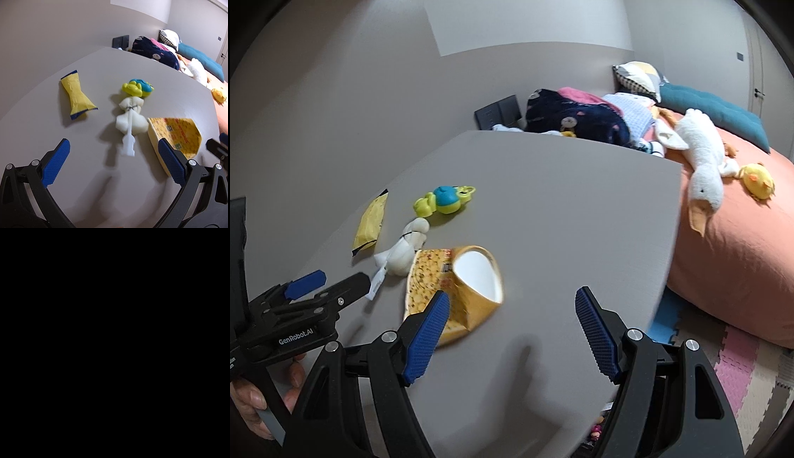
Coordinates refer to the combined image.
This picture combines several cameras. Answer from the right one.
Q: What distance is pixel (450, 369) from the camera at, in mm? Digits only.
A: 138
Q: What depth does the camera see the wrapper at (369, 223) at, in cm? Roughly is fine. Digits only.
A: 26
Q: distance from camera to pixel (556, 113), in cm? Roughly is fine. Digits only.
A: 51
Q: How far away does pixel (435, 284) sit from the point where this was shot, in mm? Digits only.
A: 179
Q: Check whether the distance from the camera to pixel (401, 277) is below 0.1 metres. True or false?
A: False
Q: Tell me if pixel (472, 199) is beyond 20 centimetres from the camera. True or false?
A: True
